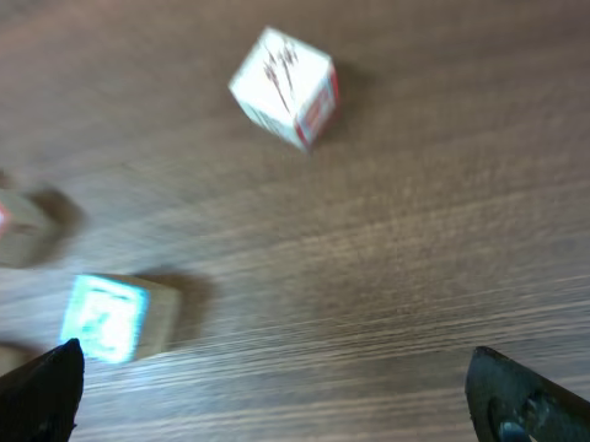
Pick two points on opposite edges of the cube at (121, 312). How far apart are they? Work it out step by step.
Physical size: about 3.4 cm
Opposite edges: (106, 362), (132, 277)
Size in the image = sqrt((132 - 106)^2 + (362 - 277)^2) = 89 px
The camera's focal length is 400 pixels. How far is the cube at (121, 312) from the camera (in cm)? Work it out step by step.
Distance = focal length * physical size / size in the image = 400 * 3.4 / 89 = 15.3 cm
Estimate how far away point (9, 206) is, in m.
0.18
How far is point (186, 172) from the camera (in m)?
0.19
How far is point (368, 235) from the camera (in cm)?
17.0
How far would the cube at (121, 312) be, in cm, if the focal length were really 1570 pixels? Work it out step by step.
Distance = focal length * physical size / size in the image = 1570 * 3.4 / 89 = 60.0 cm
